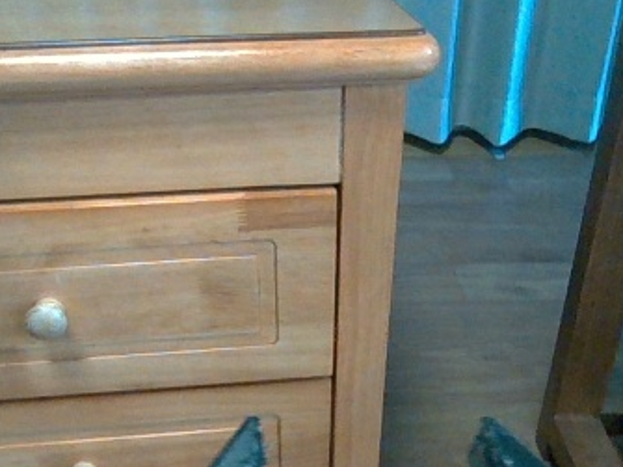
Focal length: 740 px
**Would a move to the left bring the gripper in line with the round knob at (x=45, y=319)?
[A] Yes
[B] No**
A

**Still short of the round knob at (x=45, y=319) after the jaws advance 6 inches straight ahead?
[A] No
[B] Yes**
B

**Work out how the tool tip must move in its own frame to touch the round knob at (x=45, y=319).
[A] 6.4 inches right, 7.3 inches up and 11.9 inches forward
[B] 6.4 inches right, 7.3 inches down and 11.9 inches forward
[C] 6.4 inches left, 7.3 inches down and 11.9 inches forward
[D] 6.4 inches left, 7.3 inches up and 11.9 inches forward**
C

